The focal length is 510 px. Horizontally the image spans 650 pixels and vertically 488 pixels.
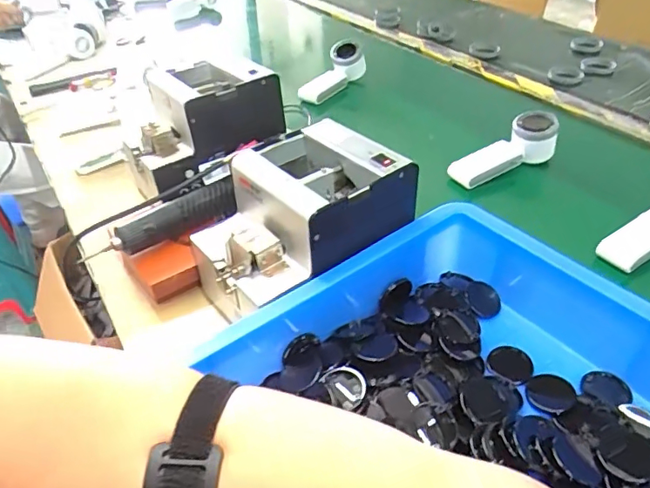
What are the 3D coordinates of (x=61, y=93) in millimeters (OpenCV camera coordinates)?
(-486, -277, 945)

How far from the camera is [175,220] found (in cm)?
54.7

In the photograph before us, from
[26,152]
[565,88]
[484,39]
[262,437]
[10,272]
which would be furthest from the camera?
[10,272]

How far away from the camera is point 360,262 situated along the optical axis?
449 mm

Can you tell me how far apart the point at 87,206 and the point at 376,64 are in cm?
56.9

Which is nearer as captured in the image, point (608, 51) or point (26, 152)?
point (608, 51)

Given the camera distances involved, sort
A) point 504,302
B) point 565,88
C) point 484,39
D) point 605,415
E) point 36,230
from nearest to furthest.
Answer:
point 605,415
point 504,302
point 565,88
point 484,39
point 36,230

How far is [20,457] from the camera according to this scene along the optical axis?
258 mm

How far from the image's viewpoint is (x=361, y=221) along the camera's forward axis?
449mm

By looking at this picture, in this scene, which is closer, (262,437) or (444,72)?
(262,437)

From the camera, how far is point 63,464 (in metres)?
0.252

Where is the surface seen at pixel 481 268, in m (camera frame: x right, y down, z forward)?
(0.156, 0.025, 0.510)

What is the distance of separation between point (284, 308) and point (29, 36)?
1.047m

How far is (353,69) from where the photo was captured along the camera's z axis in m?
0.943

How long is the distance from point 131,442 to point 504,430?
26.4 cm

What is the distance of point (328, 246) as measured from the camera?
0.444 m

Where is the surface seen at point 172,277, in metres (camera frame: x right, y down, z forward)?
(-0.154, 0.034, 0.520)

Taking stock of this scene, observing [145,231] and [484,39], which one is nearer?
[145,231]

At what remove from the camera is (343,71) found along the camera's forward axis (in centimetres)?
93.6

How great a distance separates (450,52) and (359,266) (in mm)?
764

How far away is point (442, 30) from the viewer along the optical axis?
112.4 cm

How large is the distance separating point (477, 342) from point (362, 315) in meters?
0.104

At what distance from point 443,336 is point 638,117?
605mm
